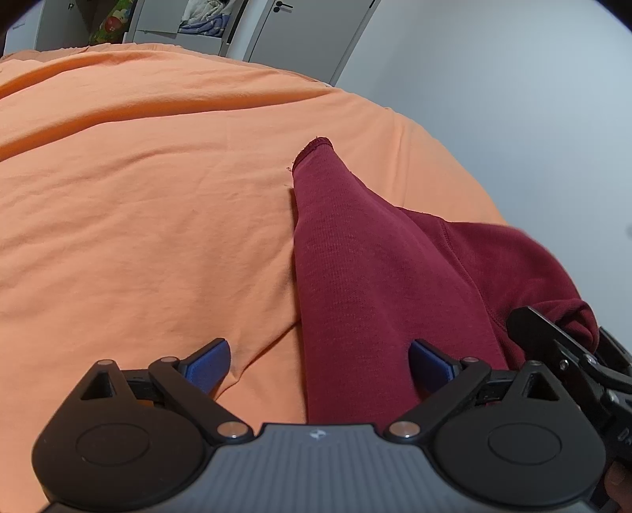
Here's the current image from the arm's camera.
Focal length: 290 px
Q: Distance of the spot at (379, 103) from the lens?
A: approximately 2.37 m
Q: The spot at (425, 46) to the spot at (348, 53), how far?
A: approximately 0.74 m
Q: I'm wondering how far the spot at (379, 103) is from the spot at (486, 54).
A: approximately 1.23 m
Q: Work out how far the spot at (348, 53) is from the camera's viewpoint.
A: approximately 2.17 m
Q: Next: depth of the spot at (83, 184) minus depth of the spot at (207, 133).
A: approximately -0.11 m
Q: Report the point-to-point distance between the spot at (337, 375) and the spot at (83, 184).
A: approximately 0.21 m
